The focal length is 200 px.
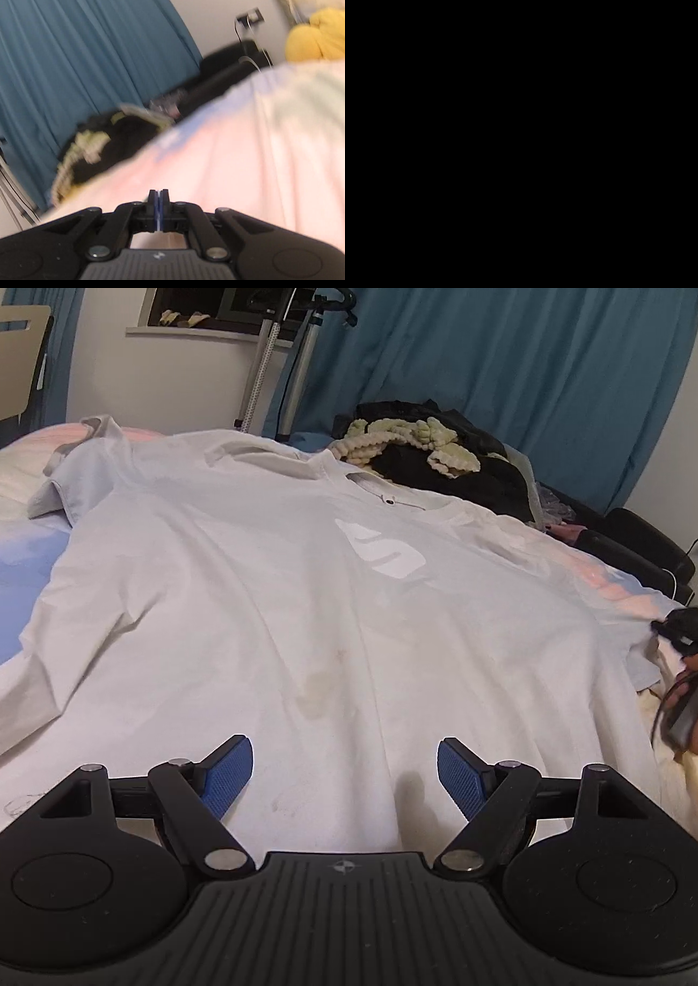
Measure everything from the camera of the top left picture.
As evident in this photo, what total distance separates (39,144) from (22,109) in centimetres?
27.7

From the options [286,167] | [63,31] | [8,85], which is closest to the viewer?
[286,167]

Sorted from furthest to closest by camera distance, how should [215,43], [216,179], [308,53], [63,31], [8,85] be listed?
[215,43]
[63,31]
[8,85]
[308,53]
[216,179]

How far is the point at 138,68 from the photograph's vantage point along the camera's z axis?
55.40 inches

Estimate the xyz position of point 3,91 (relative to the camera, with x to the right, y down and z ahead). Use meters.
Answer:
(-1.166, -0.359, 0.986)

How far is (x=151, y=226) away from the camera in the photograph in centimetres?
9.3

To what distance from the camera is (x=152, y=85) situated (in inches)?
57.87

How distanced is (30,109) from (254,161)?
1405 mm

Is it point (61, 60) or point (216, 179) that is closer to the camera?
point (216, 179)

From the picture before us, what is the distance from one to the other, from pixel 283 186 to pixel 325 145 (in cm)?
9.3

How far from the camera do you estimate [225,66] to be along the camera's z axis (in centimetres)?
131.6

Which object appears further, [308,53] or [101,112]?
[101,112]

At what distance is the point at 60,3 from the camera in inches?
42.60

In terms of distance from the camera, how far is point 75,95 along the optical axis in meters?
1.25

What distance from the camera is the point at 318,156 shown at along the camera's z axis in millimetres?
197

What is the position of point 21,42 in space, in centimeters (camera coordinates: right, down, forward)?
(-108.4, -73.3, 101.0)

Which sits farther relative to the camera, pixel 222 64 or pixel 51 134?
pixel 222 64

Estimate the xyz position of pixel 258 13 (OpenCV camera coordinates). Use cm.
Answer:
(53.1, -76.4, 94.1)

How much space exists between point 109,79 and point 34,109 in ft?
1.91

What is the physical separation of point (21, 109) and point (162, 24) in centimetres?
126.5

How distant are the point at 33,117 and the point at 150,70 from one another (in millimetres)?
928

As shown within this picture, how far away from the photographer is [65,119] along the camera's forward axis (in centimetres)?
124.2

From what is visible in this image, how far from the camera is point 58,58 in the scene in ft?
3.81
